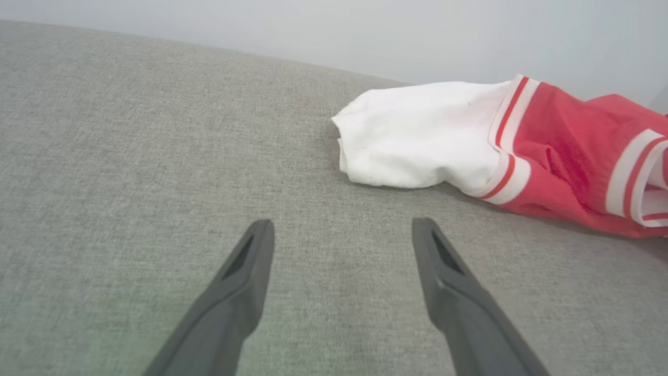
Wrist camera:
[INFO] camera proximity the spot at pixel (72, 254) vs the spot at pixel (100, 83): the spot at pixel (72, 254)
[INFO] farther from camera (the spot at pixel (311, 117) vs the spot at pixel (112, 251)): the spot at pixel (311, 117)
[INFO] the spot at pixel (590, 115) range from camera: 0.200 metres
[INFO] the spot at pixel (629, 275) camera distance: 0.189 metres
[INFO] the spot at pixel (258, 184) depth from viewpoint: 0.188 metres
